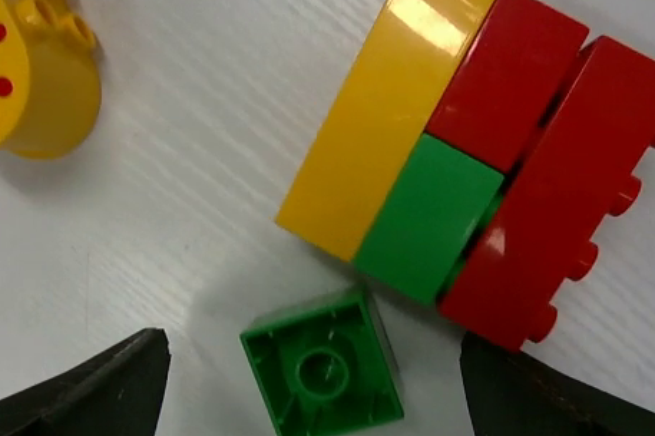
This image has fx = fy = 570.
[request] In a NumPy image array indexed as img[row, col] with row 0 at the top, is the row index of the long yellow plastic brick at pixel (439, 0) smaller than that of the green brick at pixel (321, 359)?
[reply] yes
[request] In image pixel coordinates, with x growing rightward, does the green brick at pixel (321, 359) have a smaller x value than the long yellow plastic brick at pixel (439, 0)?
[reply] yes
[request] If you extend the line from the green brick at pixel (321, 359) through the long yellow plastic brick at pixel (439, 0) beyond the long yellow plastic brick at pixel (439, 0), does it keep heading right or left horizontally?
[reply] right
